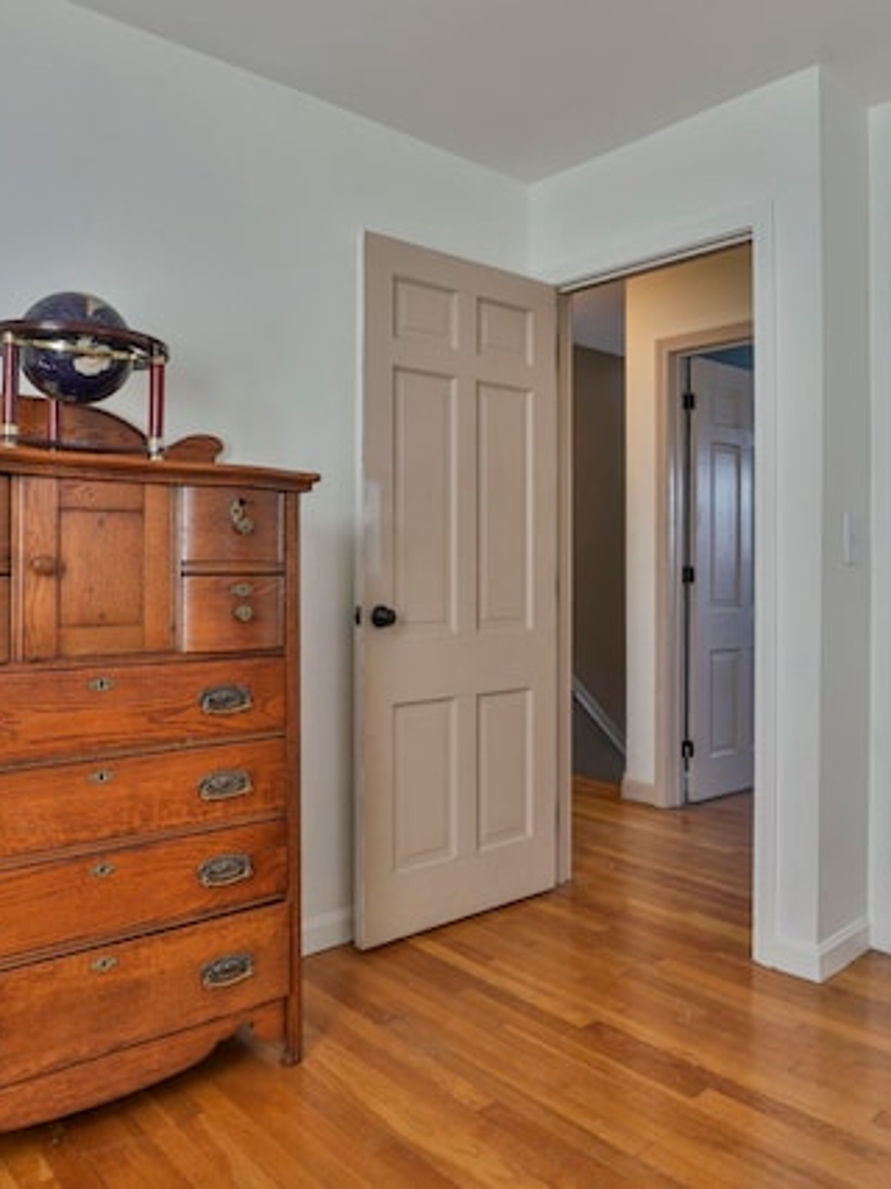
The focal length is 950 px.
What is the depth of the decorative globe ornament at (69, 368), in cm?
188.4
